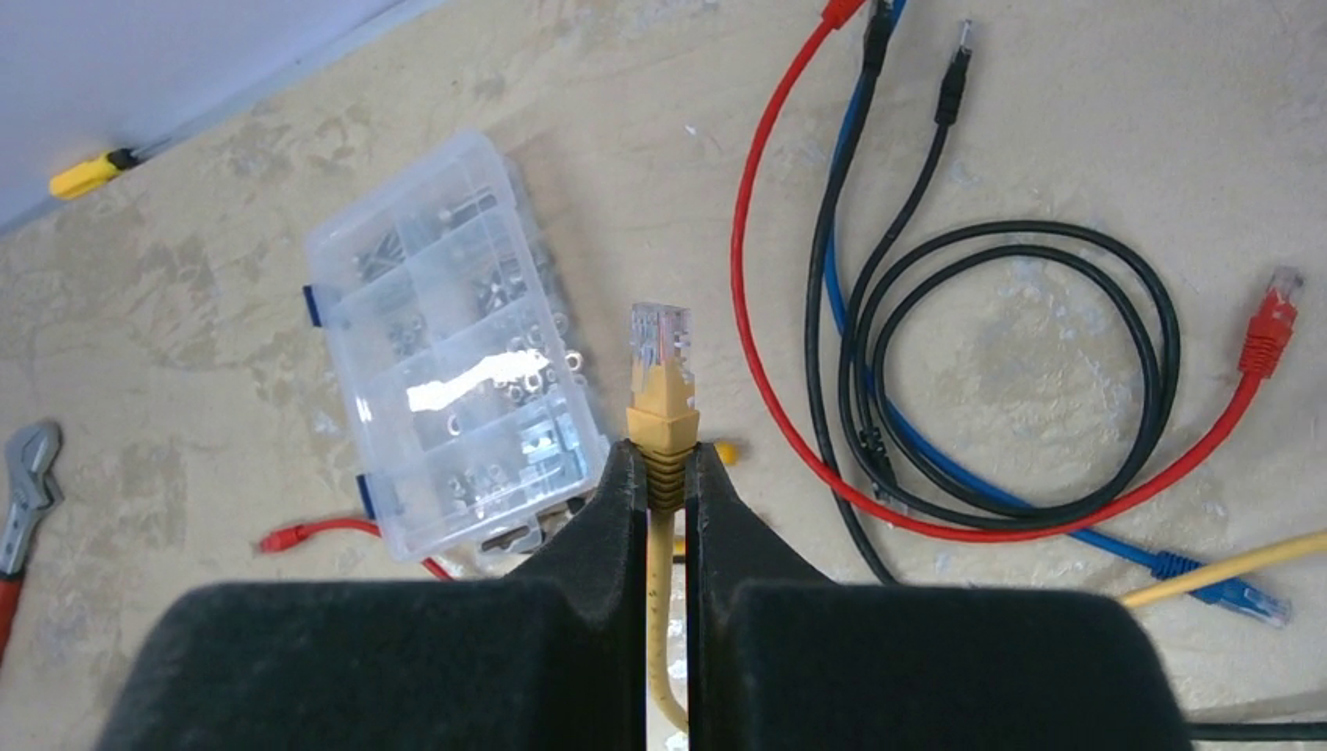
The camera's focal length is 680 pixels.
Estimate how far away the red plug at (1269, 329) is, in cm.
27.1
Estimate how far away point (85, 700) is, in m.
0.512
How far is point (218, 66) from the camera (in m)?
0.483
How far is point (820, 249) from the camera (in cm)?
28.9
